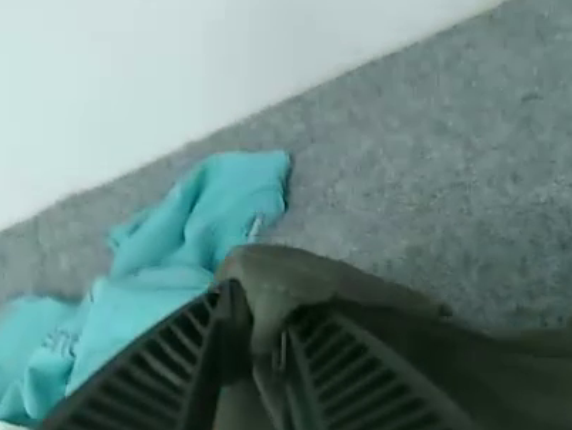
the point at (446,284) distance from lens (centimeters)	39.7
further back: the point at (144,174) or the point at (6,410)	point at (144,174)
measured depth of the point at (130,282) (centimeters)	37.0
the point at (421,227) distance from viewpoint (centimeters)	42.3
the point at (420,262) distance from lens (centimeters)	40.9
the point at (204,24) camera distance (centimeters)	45.4
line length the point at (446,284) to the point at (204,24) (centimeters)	24.4
